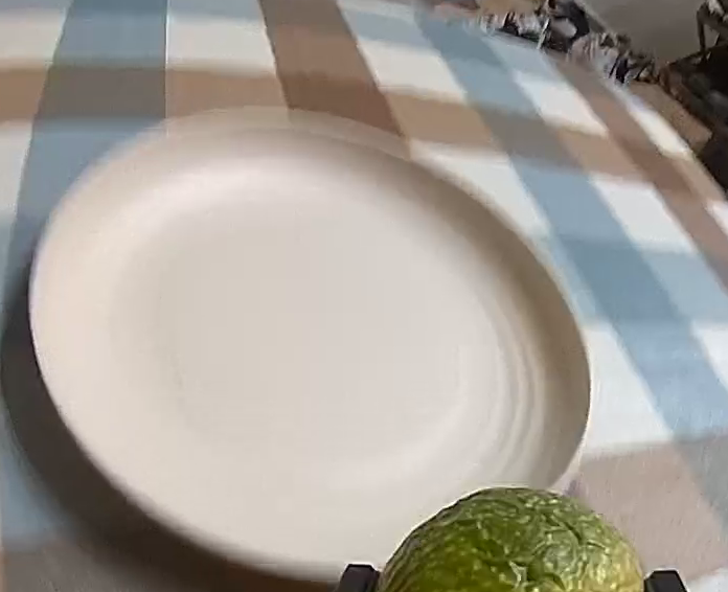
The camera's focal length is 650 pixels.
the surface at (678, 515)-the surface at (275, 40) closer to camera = surface at (678, 515)
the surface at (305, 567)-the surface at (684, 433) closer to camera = surface at (305, 567)
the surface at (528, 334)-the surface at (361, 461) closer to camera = surface at (361, 461)
